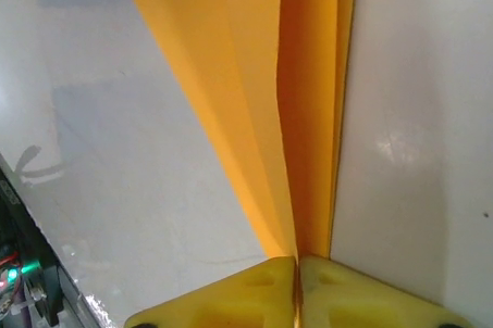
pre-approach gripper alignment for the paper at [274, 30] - Left: 0.5 centimeters and up: 5.2 centimeters.
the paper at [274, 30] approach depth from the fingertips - 1.2 centimeters.
